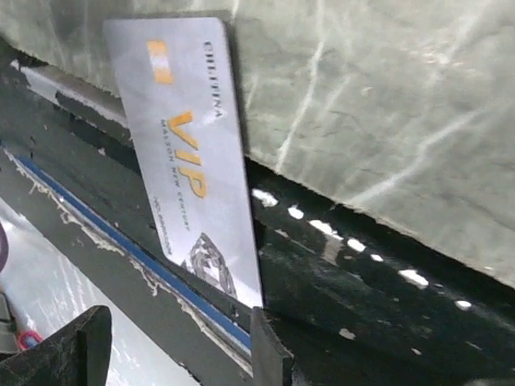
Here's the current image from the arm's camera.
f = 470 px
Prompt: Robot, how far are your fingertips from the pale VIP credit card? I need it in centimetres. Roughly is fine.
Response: About 8 centimeters from the pale VIP credit card.

